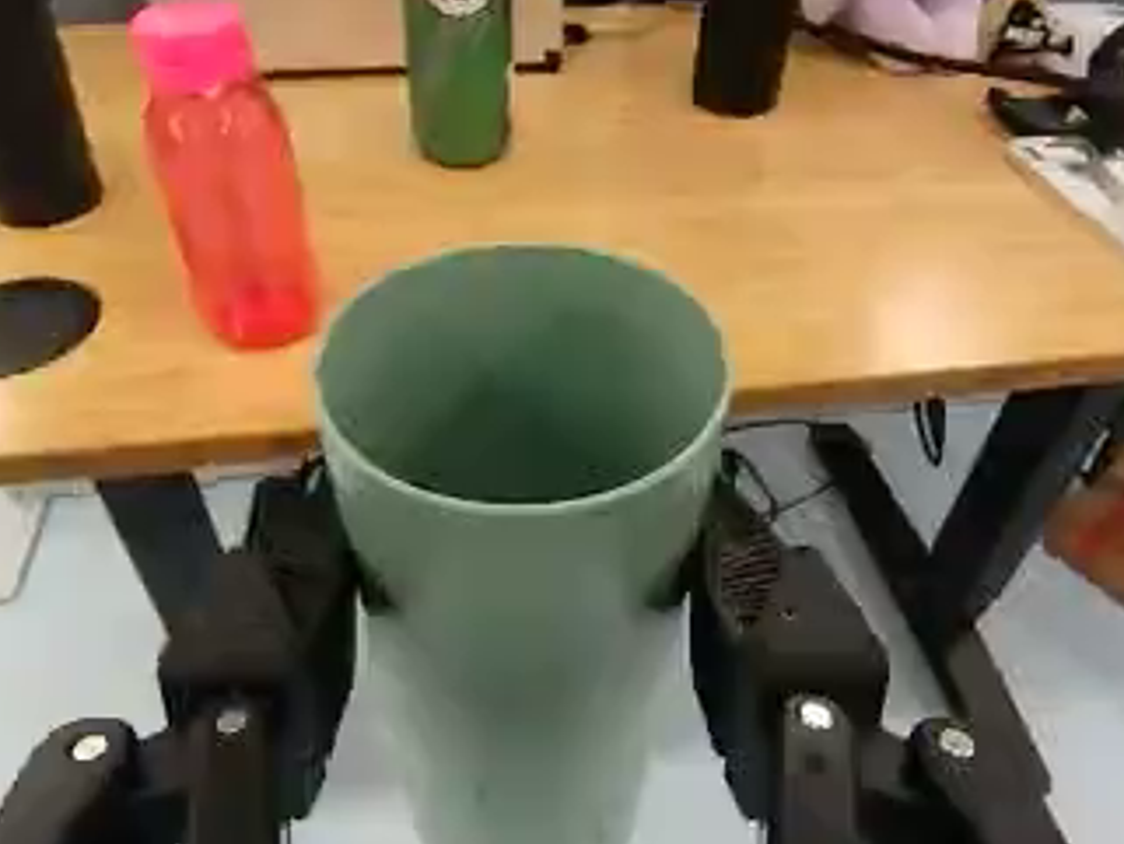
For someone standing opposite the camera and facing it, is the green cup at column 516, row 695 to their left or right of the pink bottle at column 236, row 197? left
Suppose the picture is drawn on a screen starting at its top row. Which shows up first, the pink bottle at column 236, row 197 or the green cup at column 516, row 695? the pink bottle
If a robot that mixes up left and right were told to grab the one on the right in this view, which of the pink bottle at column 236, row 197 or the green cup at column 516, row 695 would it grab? the pink bottle
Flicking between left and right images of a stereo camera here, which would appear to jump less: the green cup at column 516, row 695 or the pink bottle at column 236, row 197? the pink bottle
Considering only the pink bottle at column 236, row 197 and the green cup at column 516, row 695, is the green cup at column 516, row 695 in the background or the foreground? the foreground
